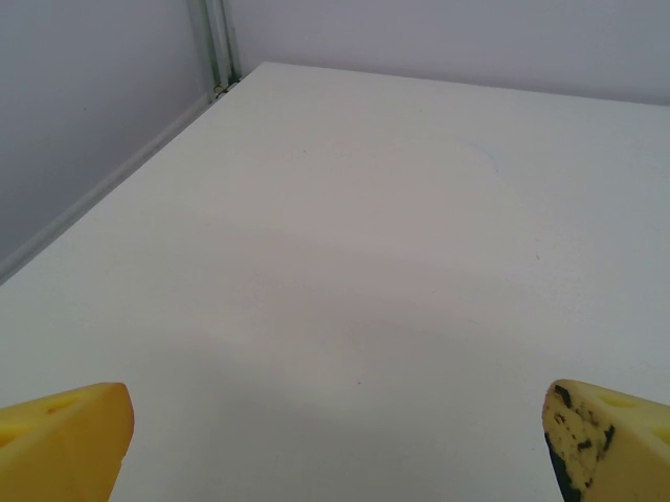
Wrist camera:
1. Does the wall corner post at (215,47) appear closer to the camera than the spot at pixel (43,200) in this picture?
Nope
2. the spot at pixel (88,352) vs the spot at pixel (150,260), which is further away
spot at pixel (150,260)
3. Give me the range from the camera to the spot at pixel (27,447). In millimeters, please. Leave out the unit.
65
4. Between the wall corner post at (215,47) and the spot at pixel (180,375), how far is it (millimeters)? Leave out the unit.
358
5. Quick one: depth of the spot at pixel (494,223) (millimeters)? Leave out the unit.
257
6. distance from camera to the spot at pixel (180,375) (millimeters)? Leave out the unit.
184
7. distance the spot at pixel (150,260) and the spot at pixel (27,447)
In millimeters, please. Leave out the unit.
184
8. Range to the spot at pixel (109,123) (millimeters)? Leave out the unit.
329
